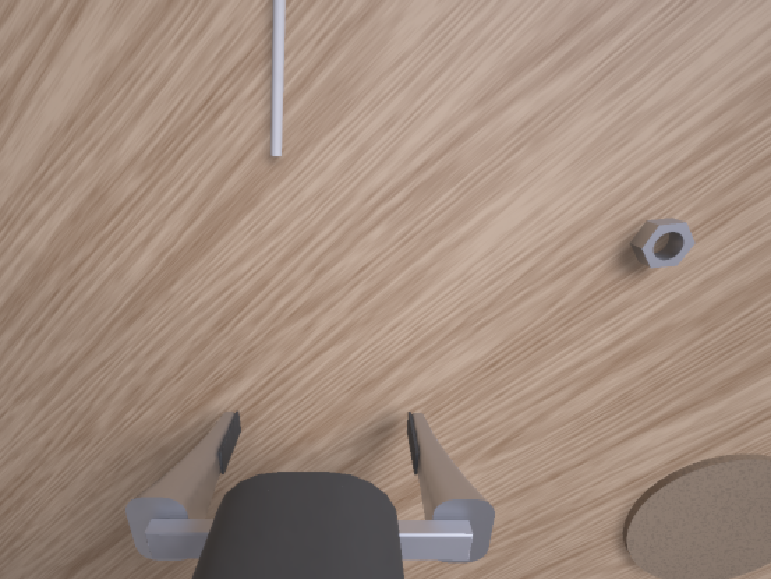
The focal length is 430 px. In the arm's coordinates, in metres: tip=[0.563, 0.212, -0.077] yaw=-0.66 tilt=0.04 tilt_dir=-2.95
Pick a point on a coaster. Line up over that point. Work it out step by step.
Coaster: at (715, 519)
Where the gripper would land: (326, 402)
Gap right in the picture ≈ 0.201 m
Gap up in the picture ≈ -0.064 m
Picture right, in the arm's axes = (cos(yaw), sin(yaw)) = (cos(-0.66), sin(-0.66)) = (0.790, -0.613)
Picture up, in the arm's axes = (-sin(yaw), cos(yaw)) = (0.613, 0.790)
Move = gap right × picture right + gap up × picture up = 0.201 × (0.790, -0.613) + (-0.064) × (0.613, 0.790) = (0.120, -0.174) m
Target = tip + move = (0.563, 0.212) + (0.120, -0.174) = (0.683, 0.038) m
Length of the move = √(0.120² + (-0.174)²) = 0.211 m
Lined up before the move (within 0.02 m)? 0.211 ≥ 0.02, so no
